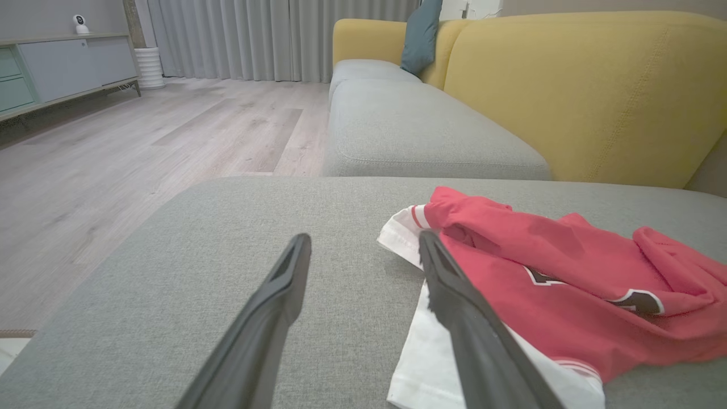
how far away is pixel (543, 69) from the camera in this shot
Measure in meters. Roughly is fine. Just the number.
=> 0.77
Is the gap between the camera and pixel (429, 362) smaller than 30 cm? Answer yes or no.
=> yes
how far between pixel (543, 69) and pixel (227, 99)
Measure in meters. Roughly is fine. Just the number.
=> 2.53
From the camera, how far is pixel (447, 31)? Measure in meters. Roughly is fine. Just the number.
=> 1.54
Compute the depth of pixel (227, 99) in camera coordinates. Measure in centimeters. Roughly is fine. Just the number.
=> 249
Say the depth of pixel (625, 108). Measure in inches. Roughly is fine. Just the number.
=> 22
